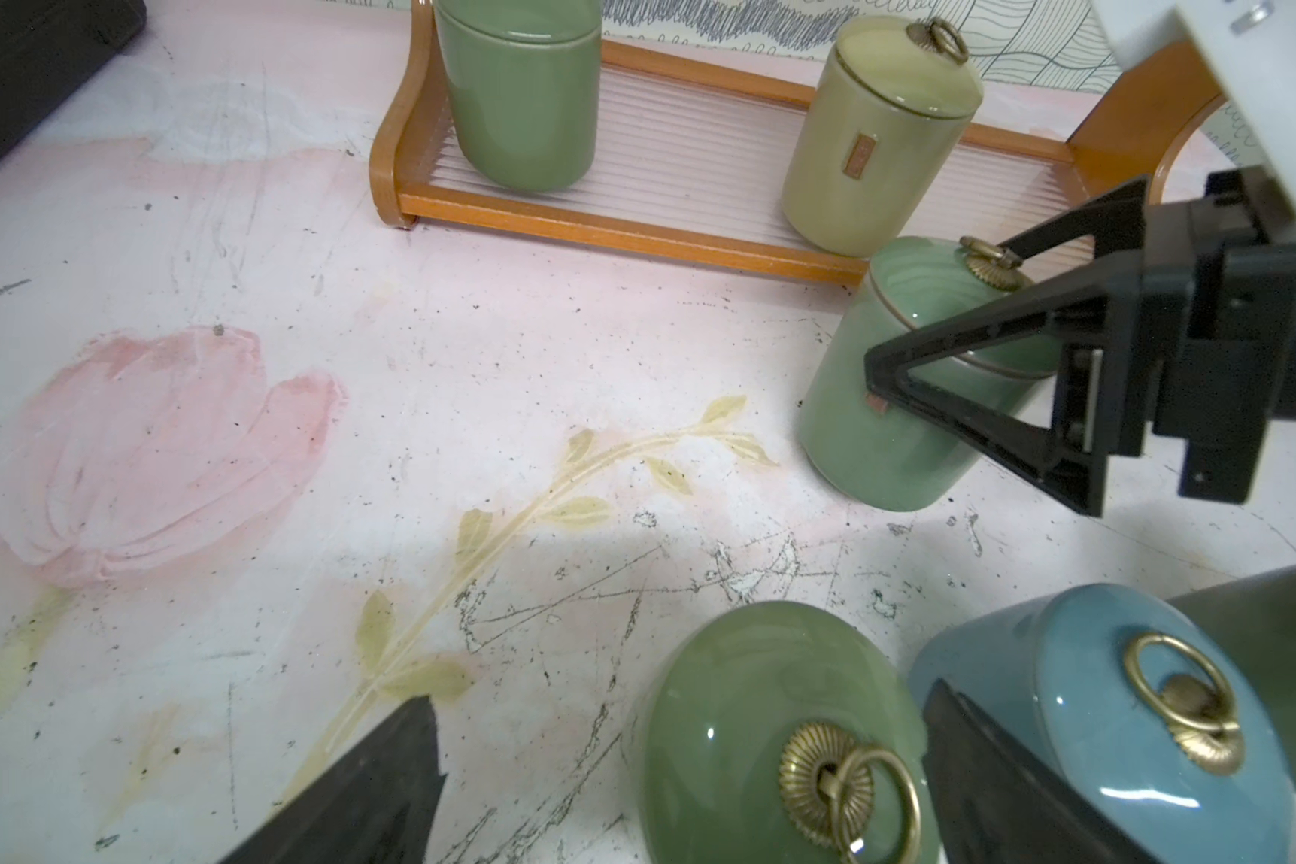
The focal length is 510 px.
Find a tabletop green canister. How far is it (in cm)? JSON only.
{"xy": [778, 731], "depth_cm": 11.4}
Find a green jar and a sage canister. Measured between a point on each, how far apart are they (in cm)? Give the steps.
Green jar: at (522, 48), depth: about 21.7 cm
Sage canister: at (898, 92), depth: about 23.3 cm
Difference across the image: about 16.8 cm
Depth difference = 23.3 - 21.7 = 1.6 cm
Total distance = sqrt(difference across the image^2 + depth difference^2) = sqrt(16.8^2 + 1.6^2) = 16.9 cm
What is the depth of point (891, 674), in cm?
13.3
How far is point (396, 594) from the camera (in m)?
0.190
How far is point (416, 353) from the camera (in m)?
0.239
